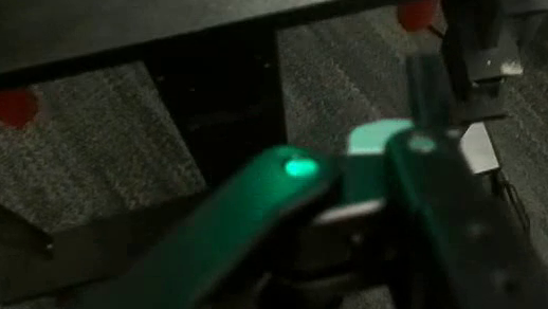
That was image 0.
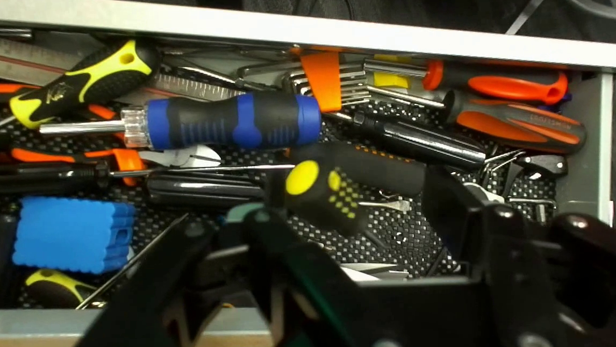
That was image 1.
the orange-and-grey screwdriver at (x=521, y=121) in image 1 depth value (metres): 0.347
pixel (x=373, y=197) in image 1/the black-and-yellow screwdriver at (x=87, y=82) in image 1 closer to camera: black-and-yellow screwdriver at (x=87, y=82) in image 1
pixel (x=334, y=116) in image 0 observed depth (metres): 1.158
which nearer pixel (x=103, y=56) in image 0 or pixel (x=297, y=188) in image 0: pixel (x=297, y=188) in image 0
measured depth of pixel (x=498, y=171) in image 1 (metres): 0.364
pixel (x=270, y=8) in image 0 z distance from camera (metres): 0.325
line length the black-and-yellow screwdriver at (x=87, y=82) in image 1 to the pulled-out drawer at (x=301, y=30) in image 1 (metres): 0.165
